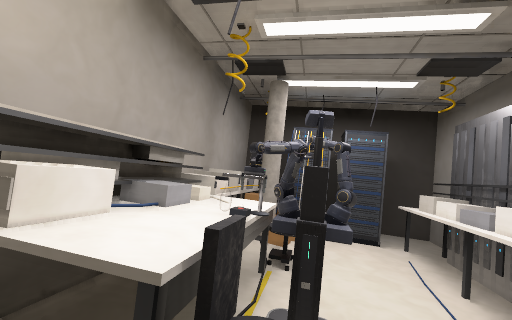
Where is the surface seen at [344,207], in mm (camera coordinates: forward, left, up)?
(1515, -551, -296)

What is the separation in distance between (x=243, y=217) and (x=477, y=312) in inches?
120.16

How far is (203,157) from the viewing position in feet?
14.86

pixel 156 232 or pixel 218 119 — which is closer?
pixel 156 232

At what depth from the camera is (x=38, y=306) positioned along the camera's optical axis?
74.14 inches

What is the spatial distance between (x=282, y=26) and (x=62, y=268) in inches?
139.74

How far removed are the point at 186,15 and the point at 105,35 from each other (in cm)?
138.4

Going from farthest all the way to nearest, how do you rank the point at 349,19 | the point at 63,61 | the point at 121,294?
1. the point at 349,19
2. the point at 121,294
3. the point at 63,61

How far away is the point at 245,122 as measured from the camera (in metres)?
6.86

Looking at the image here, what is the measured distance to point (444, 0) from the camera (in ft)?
8.51

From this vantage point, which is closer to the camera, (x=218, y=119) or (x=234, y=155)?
(x=218, y=119)

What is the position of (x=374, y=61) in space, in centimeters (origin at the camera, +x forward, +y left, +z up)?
(402.1, -195.9, 162.8)

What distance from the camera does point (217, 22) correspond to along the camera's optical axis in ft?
11.21

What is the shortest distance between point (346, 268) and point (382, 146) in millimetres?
2727

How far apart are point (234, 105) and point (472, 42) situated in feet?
14.15

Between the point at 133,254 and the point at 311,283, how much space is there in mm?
910

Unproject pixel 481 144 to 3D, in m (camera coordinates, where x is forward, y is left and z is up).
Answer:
(3.653, -3.386, 0.233)

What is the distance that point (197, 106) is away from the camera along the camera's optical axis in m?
4.14

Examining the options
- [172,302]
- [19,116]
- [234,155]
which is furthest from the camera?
[234,155]

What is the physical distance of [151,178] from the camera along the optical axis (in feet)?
8.51

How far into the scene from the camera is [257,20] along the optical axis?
10.382 ft

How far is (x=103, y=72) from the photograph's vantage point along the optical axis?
2.33 metres

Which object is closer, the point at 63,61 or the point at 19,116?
the point at 19,116
